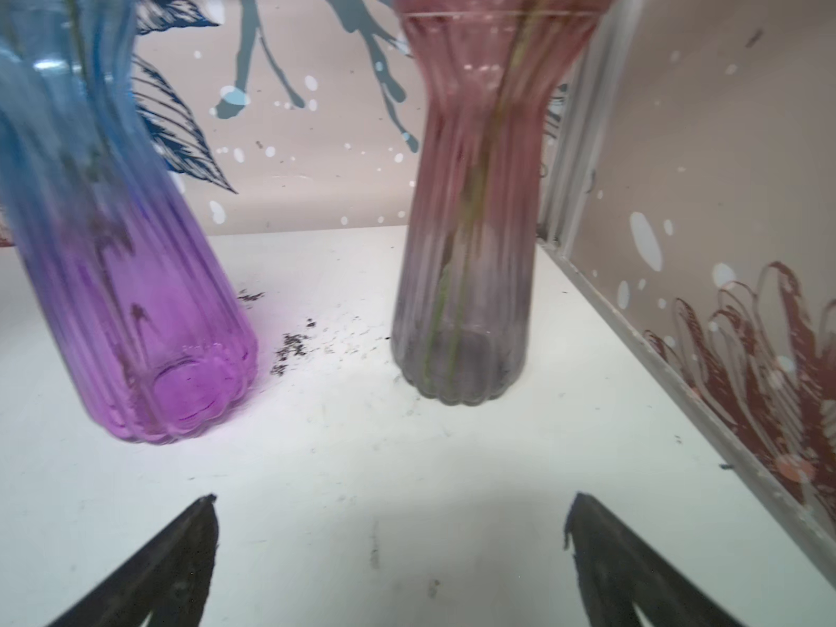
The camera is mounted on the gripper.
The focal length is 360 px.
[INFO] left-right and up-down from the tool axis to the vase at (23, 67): left 5 in and up 4 in
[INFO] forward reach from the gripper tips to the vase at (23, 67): 4 in
